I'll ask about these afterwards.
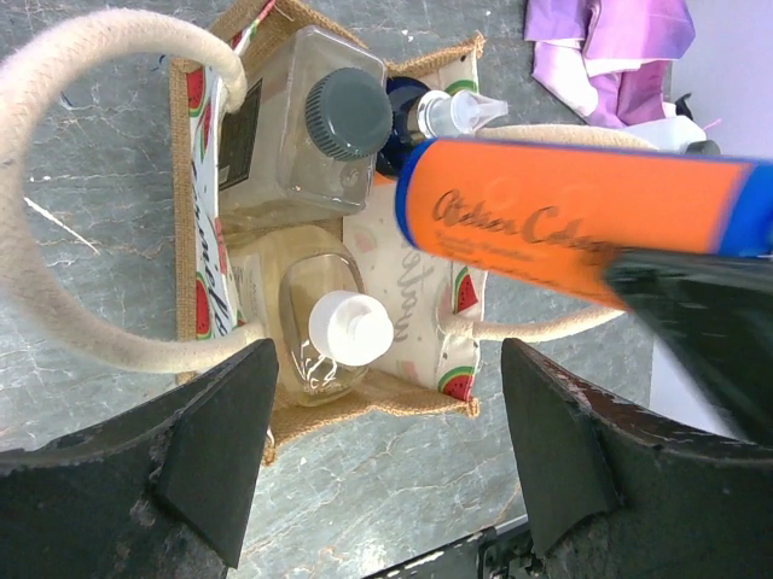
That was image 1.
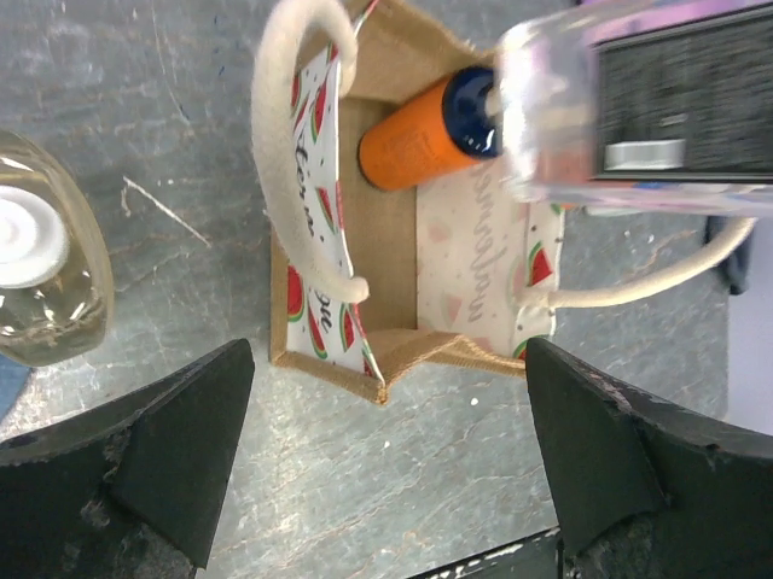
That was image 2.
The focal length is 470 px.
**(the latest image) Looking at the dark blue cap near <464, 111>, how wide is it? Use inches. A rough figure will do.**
approximately 1 in

